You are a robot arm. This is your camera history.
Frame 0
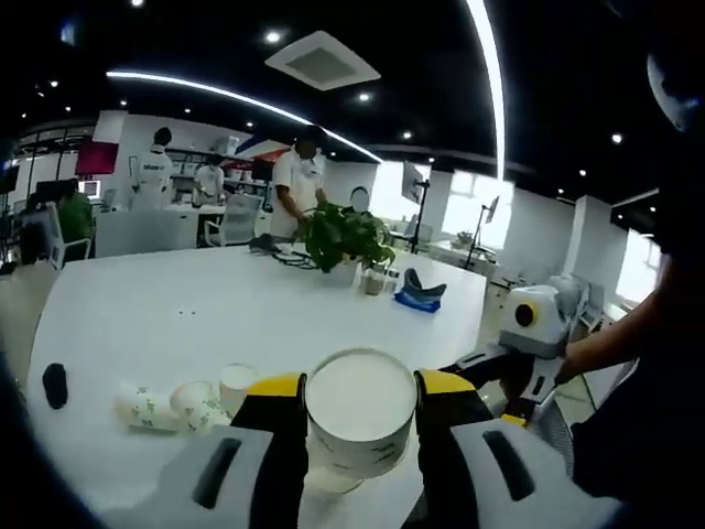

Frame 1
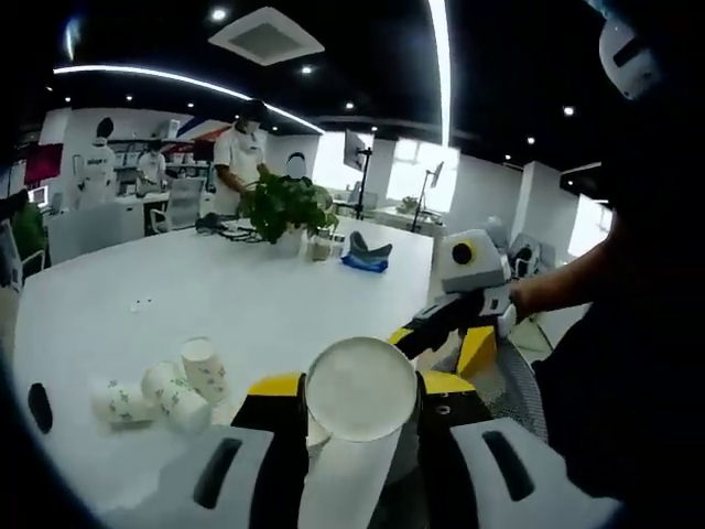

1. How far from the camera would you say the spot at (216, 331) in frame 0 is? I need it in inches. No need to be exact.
Approximately 17 inches
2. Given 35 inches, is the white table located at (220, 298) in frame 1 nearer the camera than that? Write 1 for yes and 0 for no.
1
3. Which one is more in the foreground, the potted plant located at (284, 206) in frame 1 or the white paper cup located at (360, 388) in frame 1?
The white paper cup
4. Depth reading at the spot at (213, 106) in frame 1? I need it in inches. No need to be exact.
Approximately 150 inches
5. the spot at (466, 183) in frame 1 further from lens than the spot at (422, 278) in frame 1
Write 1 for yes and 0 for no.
1
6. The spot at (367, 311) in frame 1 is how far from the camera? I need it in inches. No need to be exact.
Approximately 23 inches
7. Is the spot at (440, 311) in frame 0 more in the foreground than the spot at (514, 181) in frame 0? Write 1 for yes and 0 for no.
1
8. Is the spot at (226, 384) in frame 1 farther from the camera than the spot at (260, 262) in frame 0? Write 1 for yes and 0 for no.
0
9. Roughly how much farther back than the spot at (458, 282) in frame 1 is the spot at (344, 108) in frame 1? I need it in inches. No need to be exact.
Approximately 164 inches
